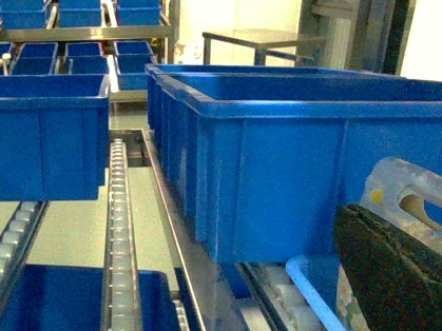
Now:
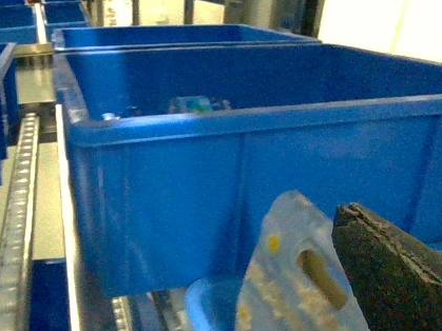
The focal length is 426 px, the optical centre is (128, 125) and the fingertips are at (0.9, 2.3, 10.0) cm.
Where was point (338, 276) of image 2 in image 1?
[438, 207]
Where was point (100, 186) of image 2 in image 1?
[218, 156]
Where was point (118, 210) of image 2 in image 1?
[232, 178]
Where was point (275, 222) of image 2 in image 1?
[378, 180]
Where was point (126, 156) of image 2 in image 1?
[243, 130]
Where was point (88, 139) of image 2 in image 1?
[214, 112]
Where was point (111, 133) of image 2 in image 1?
[233, 109]
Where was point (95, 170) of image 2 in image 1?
[215, 142]
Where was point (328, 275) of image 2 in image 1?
[429, 209]
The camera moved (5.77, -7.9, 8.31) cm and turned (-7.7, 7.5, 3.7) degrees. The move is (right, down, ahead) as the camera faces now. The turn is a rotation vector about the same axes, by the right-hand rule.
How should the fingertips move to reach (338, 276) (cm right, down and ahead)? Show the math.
Match in image 1: (438, 207)
Lens distortion: small
Corrected for the turn = (438, 207) rotated by (7.7, -7.5, -3.7) degrees = (359, 128)
Shift in y = 128 - 276 = -148 px
Pixels from centre = 128 - 125 = 3 px
Depth = (focal length * move down - pixels from centre * move ahead) / shift = (426 * (-7.9) - 3 * 8.31) / (-148) = (-3365.4 - 24.93) / (-148) = -3390.33 / (-148) = 22.9 cm
Right of the camera ~ 11.4 cm
Down from the camera ~ 8.3 cm
Offset = (right, down, depth) - fingertips = (11.4, 8.3, 22.9) - (0.9, 2.3, 10.0) = (10.5, 6.0, 12.9) cm
Between the fingers? no
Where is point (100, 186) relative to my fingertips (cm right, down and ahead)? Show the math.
Match in image 1: (218, 156)
Lens distortion: small
Corrected for the turn = (218, 156) rotated by (7.7, -7.5, -3.7) degrees = (161, 95)
Shift in y = 95 - 186 = -91 px
Pixels from centre = 95 - 125 = -30 px
Depth = (focal length * move down - pixels from centre * move ahead) / shift = (426 * (-7.9) - (-30) * 8.31) / (-91) = (-3365.4 - (-249.3)) / (-91) = -3116.1 / (-91) = 34.2 cm
Right of the camera = (x - centre x) * depth / focal length = (100 - 128) * 34.2 / 426 = -2.2 cm
Down from the camera = (y - centre y) * depth / focal length = (186 - 125) * 34.2 / 426 = 4.9 cm
Offset = (right, down, depth) - fingertips = (-2.2, 4.9, 34.2) - (0.9, 2.3, 10.0) = (-3.1, 2.6, 24.2) cm
Between the fingers? no
